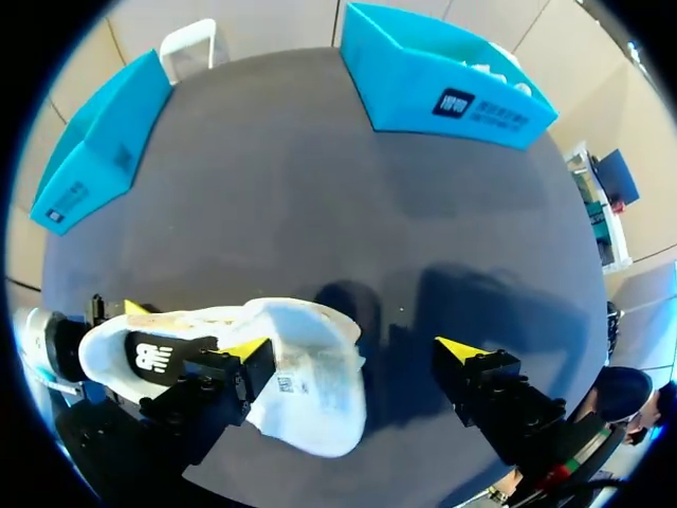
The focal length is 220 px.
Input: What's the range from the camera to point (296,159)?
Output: 10.0 inches
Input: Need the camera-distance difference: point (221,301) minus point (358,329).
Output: 1.3 inches
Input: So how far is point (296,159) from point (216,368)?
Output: 10.1 inches
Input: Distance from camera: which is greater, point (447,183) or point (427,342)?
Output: point (447,183)
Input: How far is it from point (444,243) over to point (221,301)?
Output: 10.5 inches
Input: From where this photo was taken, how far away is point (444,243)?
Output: 10.2 inches
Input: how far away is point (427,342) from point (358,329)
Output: 4.1 inches
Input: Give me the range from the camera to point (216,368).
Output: 2.4 inches
